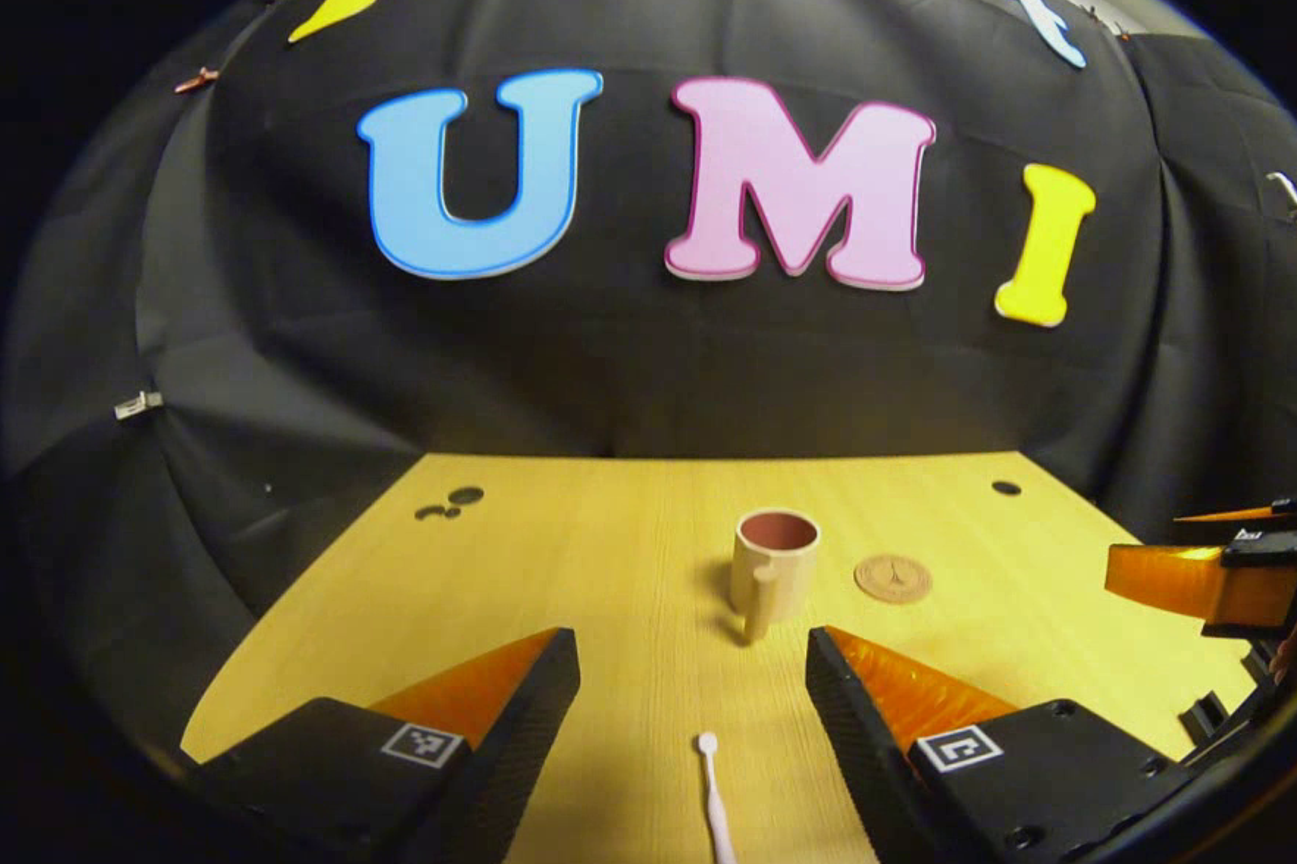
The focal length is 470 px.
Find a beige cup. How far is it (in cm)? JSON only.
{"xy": [774, 572], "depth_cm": 35.3}
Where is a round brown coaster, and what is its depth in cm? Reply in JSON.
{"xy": [892, 576], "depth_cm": 46.7}
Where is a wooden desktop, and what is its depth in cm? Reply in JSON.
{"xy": [639, 547], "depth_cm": 51.6}
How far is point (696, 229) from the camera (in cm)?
50.4
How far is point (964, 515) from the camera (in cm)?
58.6
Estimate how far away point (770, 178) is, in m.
0.474
